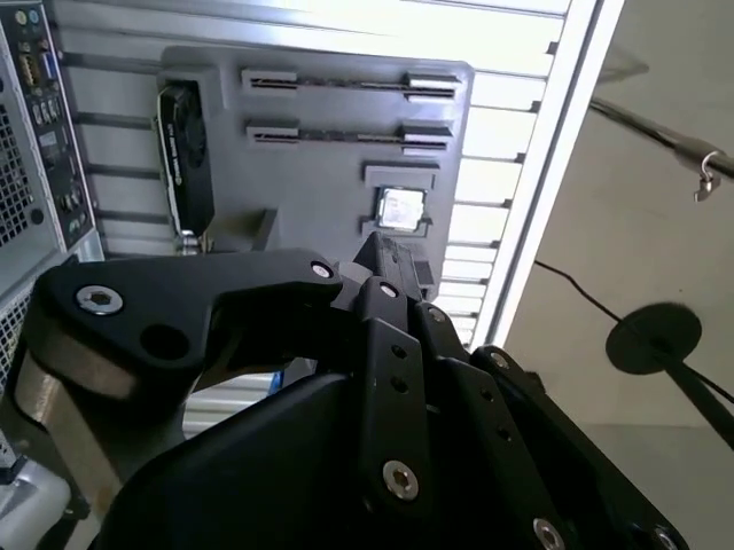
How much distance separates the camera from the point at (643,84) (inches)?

Maybe 43.0 in.

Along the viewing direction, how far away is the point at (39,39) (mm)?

282 mm or so.

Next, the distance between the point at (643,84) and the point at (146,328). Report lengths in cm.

I get 133.3 cm.

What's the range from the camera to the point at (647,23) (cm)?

I'd say 102.3 cm.

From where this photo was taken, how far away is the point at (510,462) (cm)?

It's roughly 7.4 cm from the lens.

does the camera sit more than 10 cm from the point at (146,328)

no

